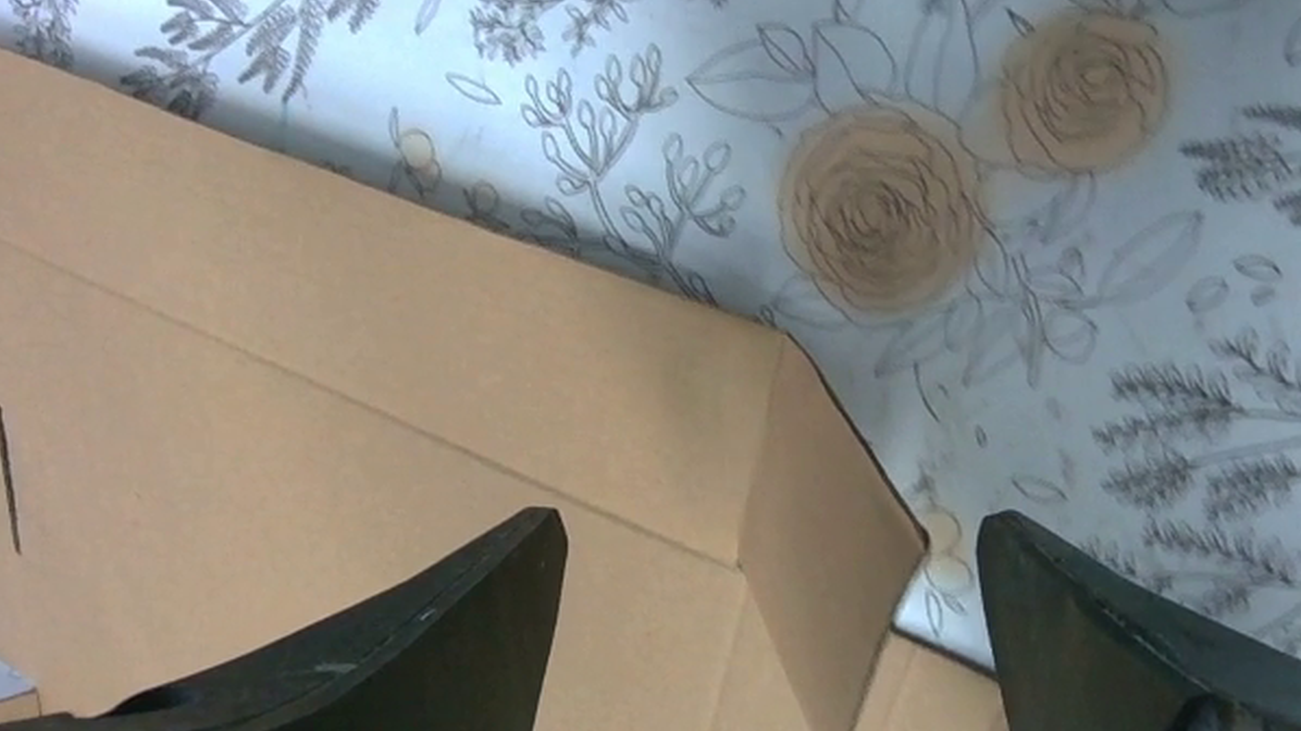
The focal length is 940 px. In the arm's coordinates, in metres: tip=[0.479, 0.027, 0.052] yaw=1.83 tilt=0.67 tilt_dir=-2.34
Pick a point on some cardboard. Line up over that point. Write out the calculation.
Cardboard: at (281, 449)
Spot straight below the gripper: (834, 465)
Error right in the image ≈ -0.167 m
Error up in the image ≈ -0.025 m
Image right, in the arm's axes = (cos(yaw), sin(yaw)) = (cos(1.83), sin(1.83)) = (-0.256, 0.967)
Image up, in the arm's axes = (-sin(yaw), cos(yaw)) = (-0.967, -0.256)
Move = error right × image right + error up × image up = -0.167 × (-0.256, 0.967) + (-0.025) × (-0.967, -0.256) = (0.067, -0.155) m
Goal = tip + move = (0.479, 0.027) + (0.067, -0.155) = (0.546, -0.128) m
Length of the move = √(0.067² + (-0.155)²) = 0.169 m
Lined up before moving (within 0.02 m)? 0.169 ≥ 0.02, so no
